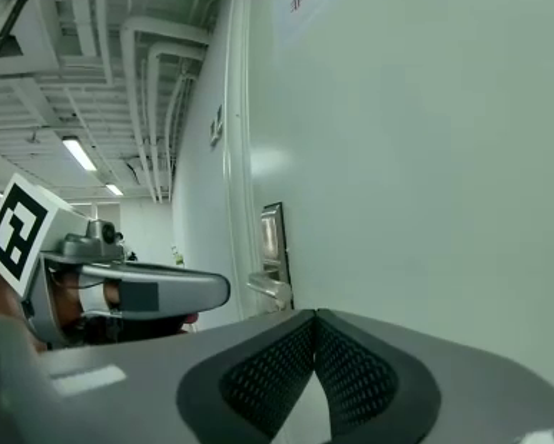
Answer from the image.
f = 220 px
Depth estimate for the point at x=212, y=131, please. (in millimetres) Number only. 777
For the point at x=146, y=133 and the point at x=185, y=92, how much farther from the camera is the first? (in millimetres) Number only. 449
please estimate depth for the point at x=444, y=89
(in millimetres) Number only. 120
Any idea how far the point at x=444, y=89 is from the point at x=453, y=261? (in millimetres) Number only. 139
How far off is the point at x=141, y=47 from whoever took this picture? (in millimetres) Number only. 1012
